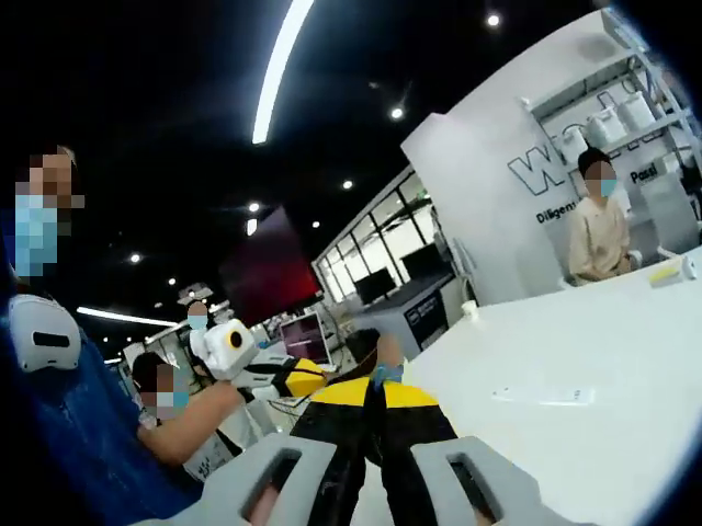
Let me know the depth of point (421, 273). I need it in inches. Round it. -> 155in.
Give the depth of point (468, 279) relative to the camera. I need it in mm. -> 2572mm.
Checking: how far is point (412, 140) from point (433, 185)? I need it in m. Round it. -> 0.69m.
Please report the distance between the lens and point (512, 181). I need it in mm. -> 2028mm.
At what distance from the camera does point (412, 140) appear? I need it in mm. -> 2671mm.
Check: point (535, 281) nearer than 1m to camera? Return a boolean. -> False
